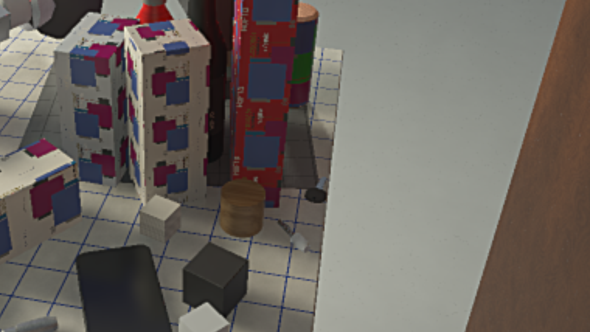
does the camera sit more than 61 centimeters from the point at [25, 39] Yes
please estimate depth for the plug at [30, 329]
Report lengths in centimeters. Around 66.3 centimeters
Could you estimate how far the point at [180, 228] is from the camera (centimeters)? Around 81.3 centimeters
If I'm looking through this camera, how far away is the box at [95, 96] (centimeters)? Around 79.0 centimeters
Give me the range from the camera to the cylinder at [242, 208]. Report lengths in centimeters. Around 78.8 centimeters
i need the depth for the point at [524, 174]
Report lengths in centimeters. Around 122.7 centimeters
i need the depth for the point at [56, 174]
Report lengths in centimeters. Around 74.6 centimeters
